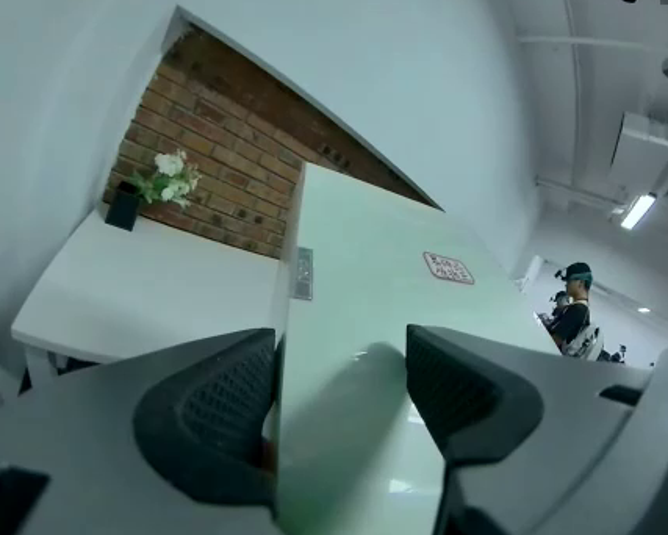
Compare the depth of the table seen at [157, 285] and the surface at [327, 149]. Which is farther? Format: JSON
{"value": "surface at [327, 149]"}
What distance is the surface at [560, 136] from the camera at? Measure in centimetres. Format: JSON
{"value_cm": 188.6}
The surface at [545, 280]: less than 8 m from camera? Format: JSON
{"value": true}
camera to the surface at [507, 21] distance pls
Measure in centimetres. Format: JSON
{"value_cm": 92.1}
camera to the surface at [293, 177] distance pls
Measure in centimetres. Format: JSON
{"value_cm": 99.1}
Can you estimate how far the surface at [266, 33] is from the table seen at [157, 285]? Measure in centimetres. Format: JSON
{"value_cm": 82.5}
